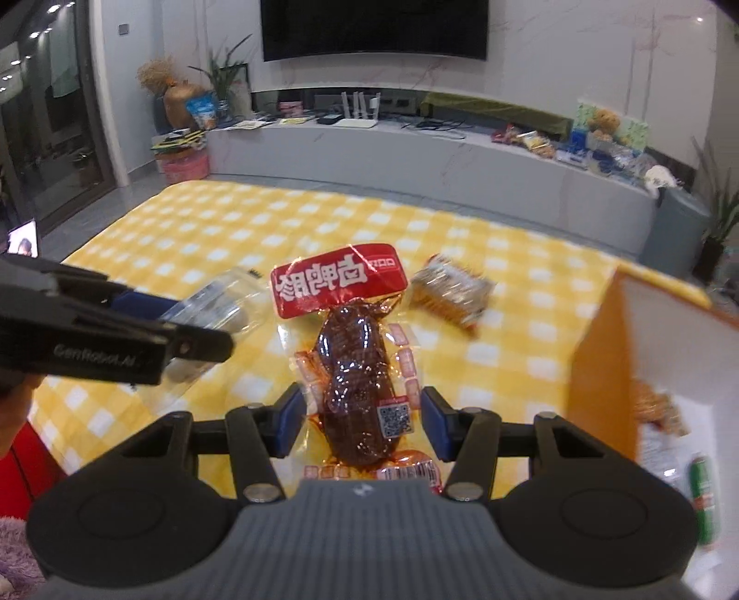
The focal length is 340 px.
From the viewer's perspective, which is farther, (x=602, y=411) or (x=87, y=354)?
(x=602, y=411)

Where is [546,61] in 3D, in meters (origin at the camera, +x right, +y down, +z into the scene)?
(0.808, -1.134, 1.088)

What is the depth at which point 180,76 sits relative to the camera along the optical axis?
1731 millimetres

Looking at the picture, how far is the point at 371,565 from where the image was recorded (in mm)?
41

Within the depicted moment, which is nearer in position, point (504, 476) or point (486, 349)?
point (504, 476)

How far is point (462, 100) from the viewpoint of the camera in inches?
55.99

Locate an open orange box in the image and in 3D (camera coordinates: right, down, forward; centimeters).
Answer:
(601, 346), at (18.2, 2.5, 22.4)

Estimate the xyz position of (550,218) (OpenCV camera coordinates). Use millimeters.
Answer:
(819, -425, 1353)

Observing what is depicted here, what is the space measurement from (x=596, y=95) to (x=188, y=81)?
7.985 ft

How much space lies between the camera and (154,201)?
25.28 inches

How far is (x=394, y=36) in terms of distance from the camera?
3.971ft

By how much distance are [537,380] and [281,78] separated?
2.078 metres

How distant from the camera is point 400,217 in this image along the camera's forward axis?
52.6 cm

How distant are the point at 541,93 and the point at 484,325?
1505mm

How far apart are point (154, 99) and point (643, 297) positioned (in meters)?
2.896

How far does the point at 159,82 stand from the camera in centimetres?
166.9

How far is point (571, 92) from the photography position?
3.708ft

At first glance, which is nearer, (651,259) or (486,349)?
(486,349)
